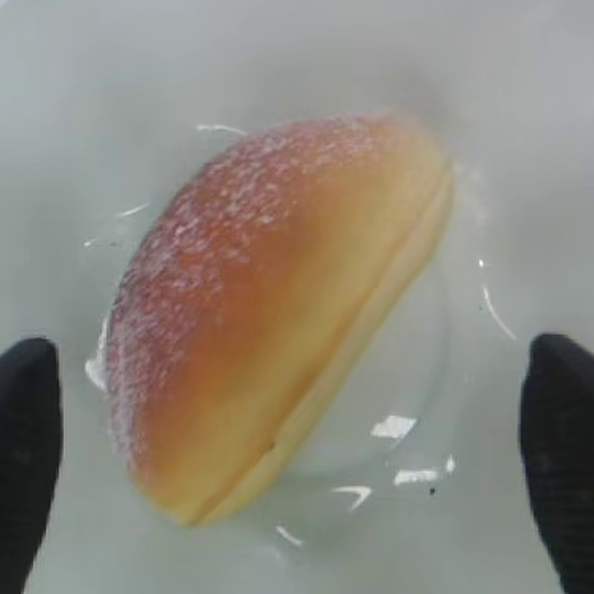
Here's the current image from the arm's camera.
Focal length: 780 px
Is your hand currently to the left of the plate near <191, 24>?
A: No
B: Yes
A: No
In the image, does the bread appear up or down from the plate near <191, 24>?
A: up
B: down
B: down
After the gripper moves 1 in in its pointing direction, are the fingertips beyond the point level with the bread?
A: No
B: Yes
A: No
